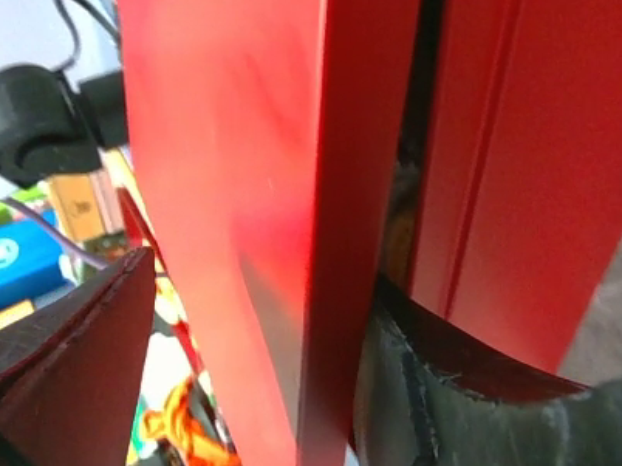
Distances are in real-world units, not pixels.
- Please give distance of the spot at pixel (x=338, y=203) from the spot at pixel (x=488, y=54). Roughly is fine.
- 1 inch.
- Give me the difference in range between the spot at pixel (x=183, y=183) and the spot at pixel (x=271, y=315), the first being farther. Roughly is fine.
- 3 inches.
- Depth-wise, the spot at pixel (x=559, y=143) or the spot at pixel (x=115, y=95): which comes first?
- The spot at pixel (x=559, y=143).
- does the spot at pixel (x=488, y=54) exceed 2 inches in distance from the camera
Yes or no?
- Yes.
